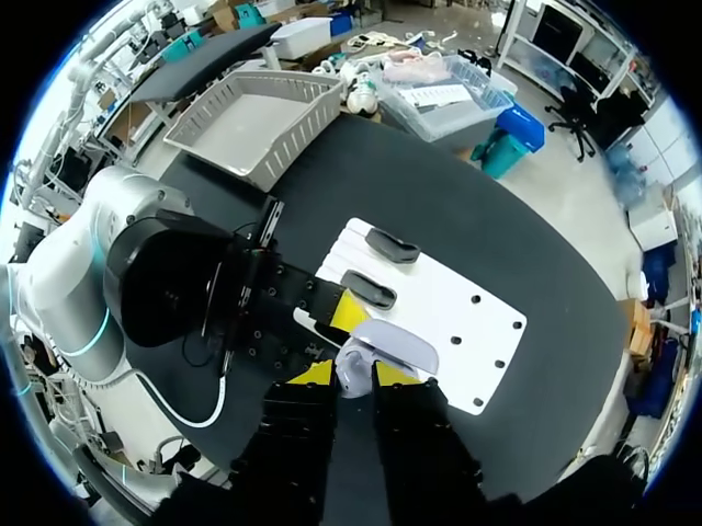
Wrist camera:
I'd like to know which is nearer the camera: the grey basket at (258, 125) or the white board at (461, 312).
The white board.
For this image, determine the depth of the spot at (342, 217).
31.9 cm.
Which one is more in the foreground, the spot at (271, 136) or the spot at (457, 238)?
The spot at (457, 238) is nearer.
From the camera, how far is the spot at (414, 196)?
Maybe 31.8 cm.
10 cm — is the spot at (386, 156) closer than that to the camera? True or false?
false
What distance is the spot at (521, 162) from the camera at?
About 114.6 cm from the camera.
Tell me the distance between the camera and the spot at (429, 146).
The depth is 33.6 cm.
